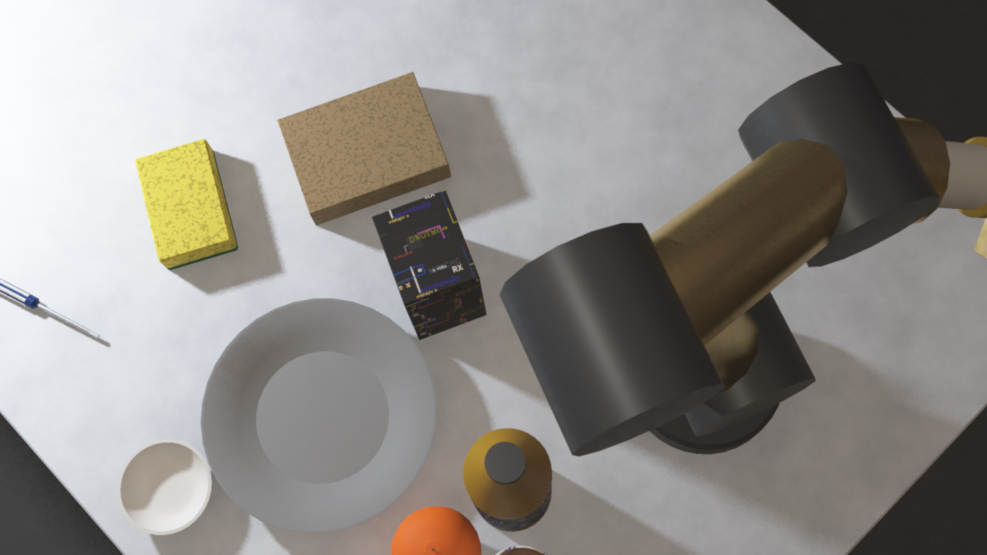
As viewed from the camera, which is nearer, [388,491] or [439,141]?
[388,491]

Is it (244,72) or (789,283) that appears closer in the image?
(789,283)

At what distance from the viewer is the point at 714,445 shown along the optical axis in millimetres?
1075

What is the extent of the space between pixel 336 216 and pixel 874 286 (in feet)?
1.630

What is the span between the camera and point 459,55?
1224mm

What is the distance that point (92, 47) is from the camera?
4.076 feet

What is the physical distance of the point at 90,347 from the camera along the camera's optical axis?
1.158 meters

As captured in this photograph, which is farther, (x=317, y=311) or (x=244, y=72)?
(x=244, y=72)

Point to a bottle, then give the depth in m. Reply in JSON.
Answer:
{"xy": [509, 479], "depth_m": 0.916}

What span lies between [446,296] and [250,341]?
20.4 centimetres

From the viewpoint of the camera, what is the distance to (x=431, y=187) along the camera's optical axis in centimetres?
118.7

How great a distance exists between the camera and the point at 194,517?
109.1 cm

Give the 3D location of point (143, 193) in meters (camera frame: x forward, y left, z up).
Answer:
(1.167, 0.323, 0.078)

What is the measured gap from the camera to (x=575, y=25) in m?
1.227

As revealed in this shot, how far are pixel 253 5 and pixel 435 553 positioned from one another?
574 mm

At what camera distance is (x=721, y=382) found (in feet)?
2.479

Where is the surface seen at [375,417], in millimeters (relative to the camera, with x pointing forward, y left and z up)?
(1125, 106, -125)

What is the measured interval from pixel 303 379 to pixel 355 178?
18.9cm
